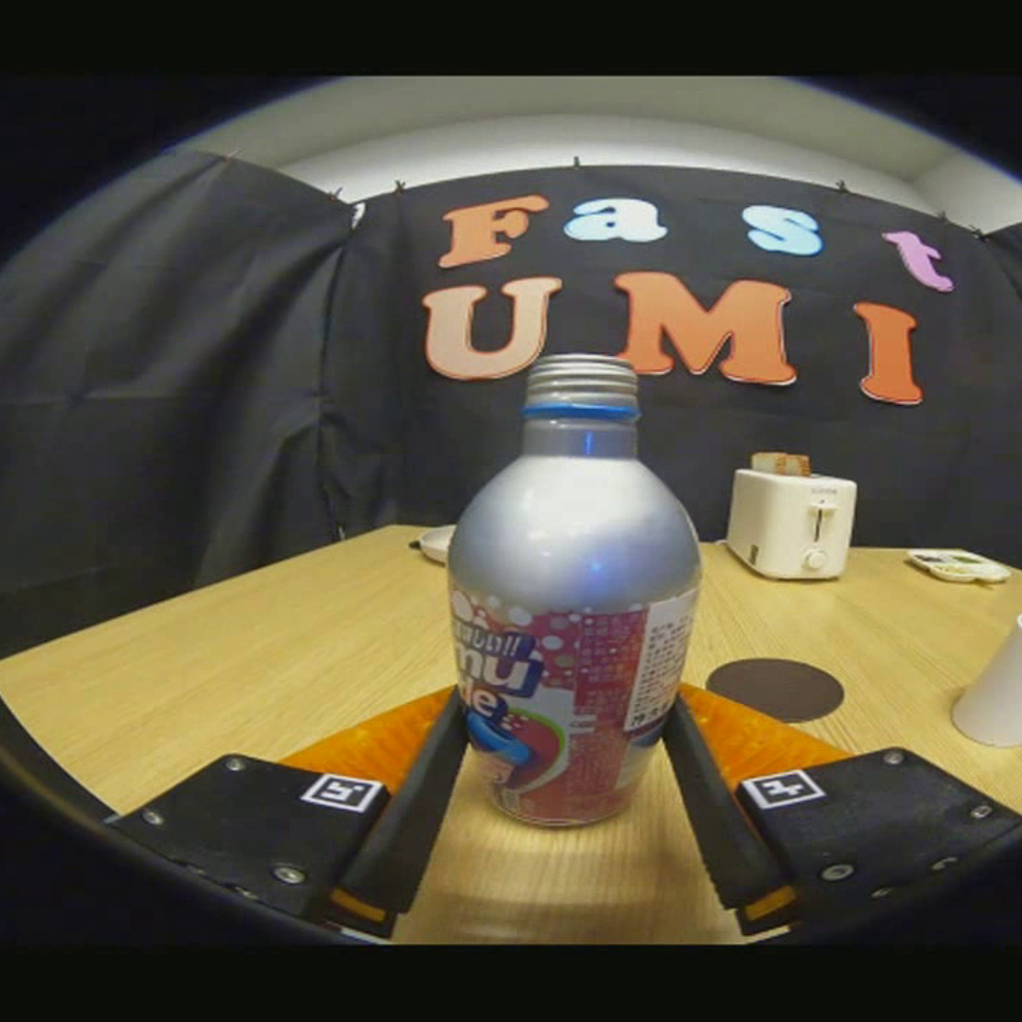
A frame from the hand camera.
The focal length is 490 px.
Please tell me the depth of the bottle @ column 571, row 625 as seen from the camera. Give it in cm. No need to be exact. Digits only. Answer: 10
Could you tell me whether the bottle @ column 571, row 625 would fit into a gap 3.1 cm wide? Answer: No.
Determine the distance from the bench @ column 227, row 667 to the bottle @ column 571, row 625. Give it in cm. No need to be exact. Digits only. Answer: 27
